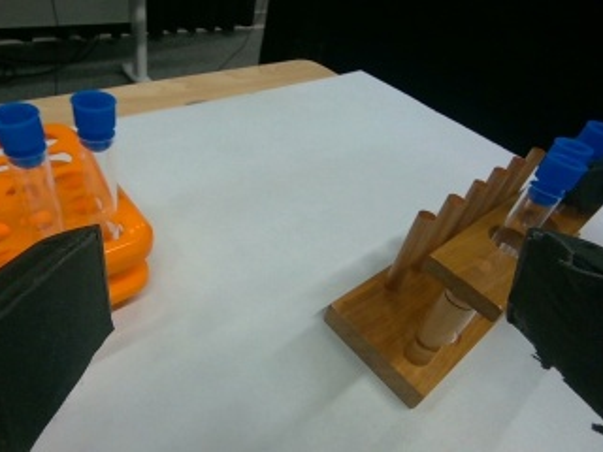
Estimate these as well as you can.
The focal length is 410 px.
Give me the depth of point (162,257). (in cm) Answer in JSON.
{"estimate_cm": 25.1}
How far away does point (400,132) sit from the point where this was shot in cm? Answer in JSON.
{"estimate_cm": 46.0}
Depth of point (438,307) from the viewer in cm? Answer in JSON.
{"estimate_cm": 19.7}
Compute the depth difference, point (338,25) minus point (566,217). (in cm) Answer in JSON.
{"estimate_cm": 111.4}
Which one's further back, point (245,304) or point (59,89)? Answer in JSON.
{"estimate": "point (59,89)"}
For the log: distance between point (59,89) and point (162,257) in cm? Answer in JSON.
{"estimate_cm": 167.4}
